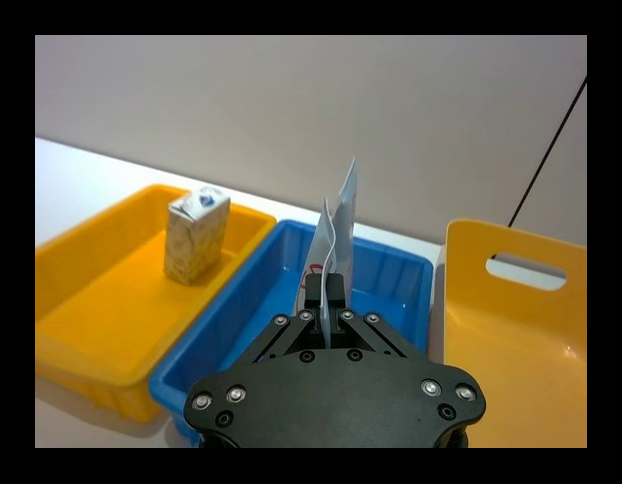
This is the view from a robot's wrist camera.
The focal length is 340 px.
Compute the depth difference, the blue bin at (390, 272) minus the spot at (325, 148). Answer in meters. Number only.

-0.126

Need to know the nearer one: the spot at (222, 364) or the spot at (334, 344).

spot at (334, 344)

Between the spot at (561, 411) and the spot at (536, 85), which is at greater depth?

spot at (536, 85)

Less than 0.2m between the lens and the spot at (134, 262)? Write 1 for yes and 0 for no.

0

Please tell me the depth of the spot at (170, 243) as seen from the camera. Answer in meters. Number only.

0.347

